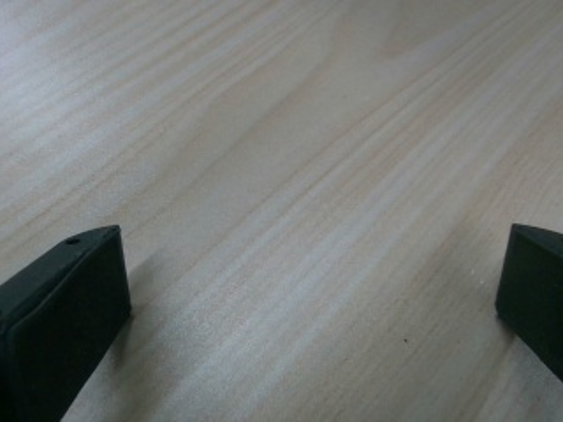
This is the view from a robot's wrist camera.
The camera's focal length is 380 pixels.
Operator: Roughly how much farther back than the point at x=204, y=401 is the point at x=231, y=185?
1) 0.136 m
2) 0.064 m
3) 0.030 m
Robot: 3
Operator: Now determine: the point at x=180, y=53 or the point at x=379, y=305, which is farther from the camera?
1) the point at x=379, y=305
2) the point at x=180, y=53
Robot: 2
Operator: am i right that the point at x=354, y=248 is further from camera than the point at x=139, y=83
1) Yes
2) No
Robot: 2
Operator: i need the depth for the point at x=394, y=78
1) 0.159 m
2) 0.042 m
3) 0.308 m
4) 0.082 m
Robot: 1
